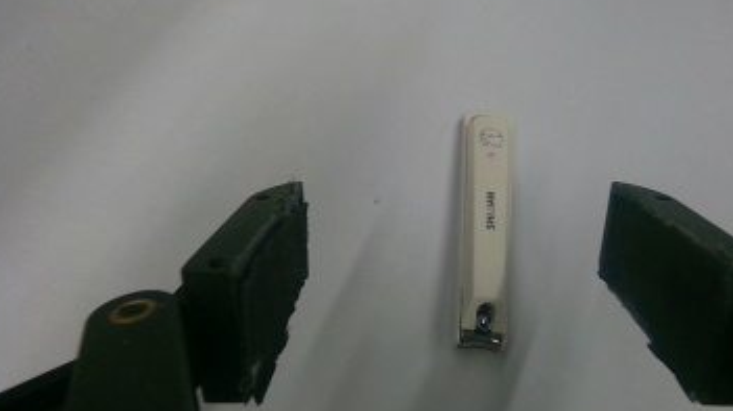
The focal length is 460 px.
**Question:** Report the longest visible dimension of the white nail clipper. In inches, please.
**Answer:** 3

